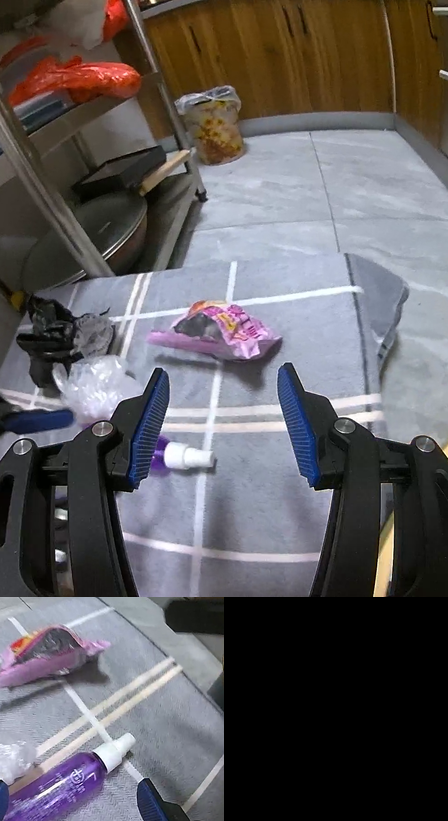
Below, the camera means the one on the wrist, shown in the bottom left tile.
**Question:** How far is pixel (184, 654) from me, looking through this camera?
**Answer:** 66.5cm

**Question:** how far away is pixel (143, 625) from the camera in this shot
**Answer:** 69.6cm

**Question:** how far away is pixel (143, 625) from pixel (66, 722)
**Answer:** 58.8cm

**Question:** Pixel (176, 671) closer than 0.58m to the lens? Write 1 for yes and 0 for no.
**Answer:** 1

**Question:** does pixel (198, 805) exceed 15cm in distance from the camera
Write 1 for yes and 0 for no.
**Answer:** 1

